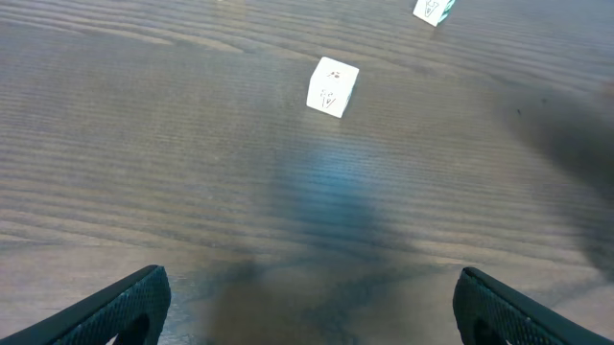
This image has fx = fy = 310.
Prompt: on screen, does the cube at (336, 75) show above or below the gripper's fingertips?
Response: above

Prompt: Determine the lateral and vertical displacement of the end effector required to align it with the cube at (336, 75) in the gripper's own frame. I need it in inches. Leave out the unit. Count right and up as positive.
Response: (+0.8, +1.4)

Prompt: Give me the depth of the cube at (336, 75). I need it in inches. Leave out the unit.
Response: 9.1

